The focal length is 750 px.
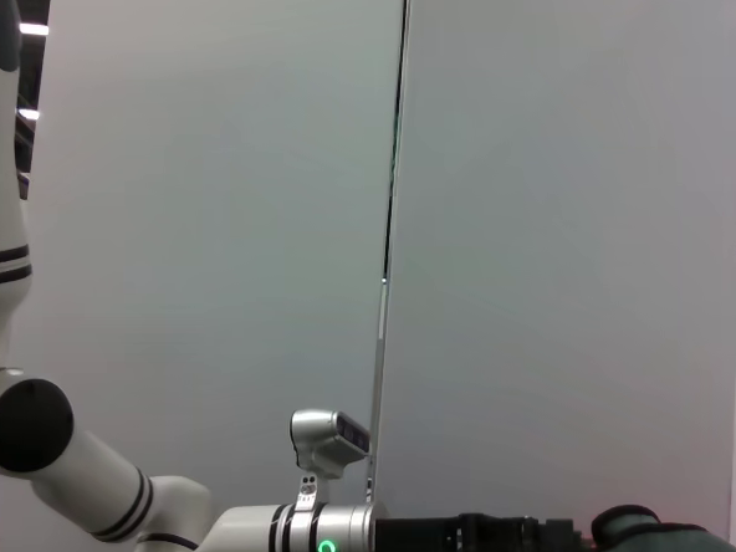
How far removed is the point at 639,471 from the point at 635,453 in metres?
0.019

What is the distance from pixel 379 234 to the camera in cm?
78.6

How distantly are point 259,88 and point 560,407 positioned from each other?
45.7 cm

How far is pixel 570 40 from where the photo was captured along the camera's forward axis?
83.7cm

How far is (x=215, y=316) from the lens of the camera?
0.758m

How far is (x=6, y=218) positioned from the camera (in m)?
0.440

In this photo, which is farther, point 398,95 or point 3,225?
point 398,95

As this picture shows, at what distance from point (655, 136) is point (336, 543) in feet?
1.907

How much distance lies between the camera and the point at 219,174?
77.3 centimetres

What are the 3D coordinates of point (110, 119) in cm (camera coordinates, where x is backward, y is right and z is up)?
(-76.6, -26.0, 15.7)

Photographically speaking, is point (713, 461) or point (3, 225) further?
point (713, 461)

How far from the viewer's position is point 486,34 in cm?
82.5

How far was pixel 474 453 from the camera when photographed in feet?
2.533

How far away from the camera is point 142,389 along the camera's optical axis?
742 millimetres

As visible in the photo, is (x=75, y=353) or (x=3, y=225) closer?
(x=3, y=225)

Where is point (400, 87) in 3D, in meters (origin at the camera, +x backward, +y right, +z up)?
(-0.807, 0.035, 0.202)

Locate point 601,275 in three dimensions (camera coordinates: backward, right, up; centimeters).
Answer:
(-81.1, 25.1, 0.1)

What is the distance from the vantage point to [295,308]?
30.22 inches

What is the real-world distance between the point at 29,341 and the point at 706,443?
2.300ft

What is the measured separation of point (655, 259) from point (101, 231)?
58.2cm

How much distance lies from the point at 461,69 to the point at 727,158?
0.317m
